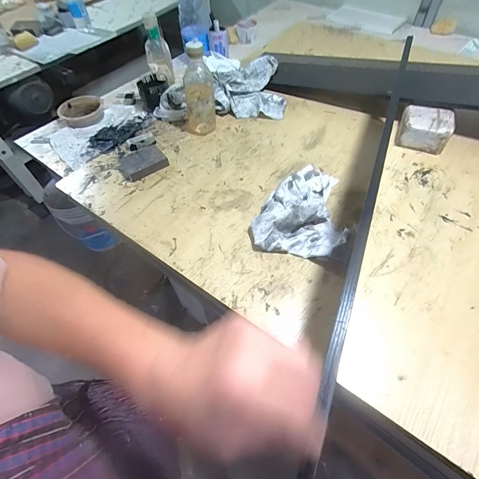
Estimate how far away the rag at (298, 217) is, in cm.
61.8
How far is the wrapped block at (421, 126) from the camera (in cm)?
74.2
